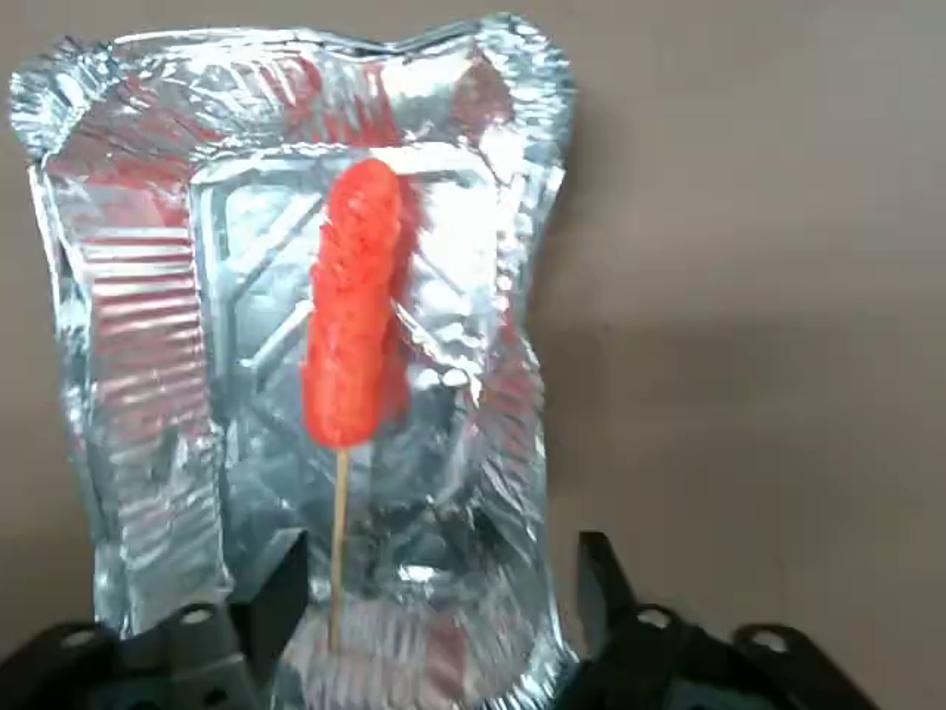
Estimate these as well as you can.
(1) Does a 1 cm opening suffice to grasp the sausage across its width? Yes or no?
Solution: no
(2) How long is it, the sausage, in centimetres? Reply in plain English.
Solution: Looks like 9.8 cm.
